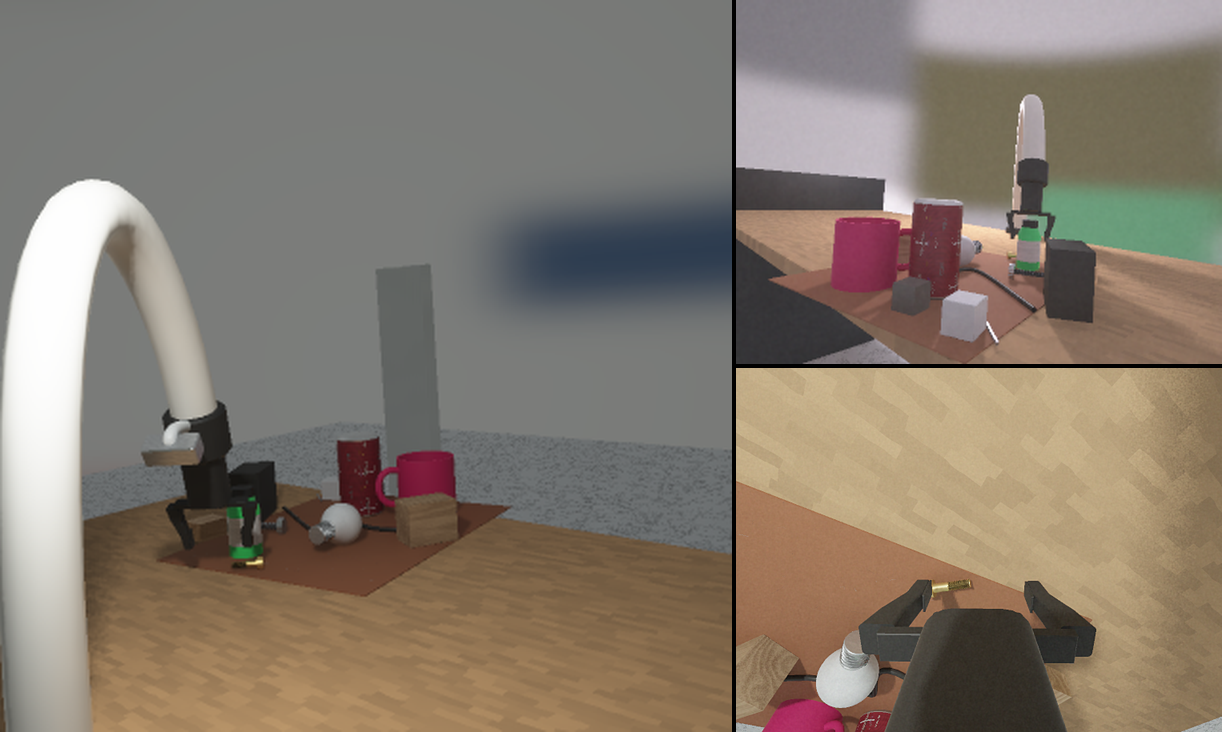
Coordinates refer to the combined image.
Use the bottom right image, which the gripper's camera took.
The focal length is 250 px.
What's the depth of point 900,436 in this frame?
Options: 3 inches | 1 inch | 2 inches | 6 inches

6 inches

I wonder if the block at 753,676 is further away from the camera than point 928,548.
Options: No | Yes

Yes

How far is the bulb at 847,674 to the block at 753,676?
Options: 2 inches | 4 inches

4 inches

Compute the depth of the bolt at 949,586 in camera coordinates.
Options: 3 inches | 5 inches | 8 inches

8 inches

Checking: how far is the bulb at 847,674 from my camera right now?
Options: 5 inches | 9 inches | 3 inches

9 inches

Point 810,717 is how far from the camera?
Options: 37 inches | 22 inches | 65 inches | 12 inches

12 inches

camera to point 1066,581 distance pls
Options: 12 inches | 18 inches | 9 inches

9 inches

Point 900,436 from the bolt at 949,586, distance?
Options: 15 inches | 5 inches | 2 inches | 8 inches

5 inches

